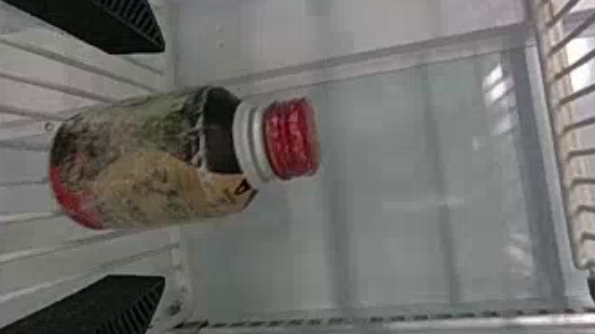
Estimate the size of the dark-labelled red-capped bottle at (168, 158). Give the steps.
Physical span ~ 12.9 cm
Opposite edges: (49, 177), (316, 135)
Apparent span = sqrt((316 - 49)**2 + (177 - 135)**2) = 270 px
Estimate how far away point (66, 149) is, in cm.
18.8
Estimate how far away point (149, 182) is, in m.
0.176
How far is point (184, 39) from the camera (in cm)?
32.1
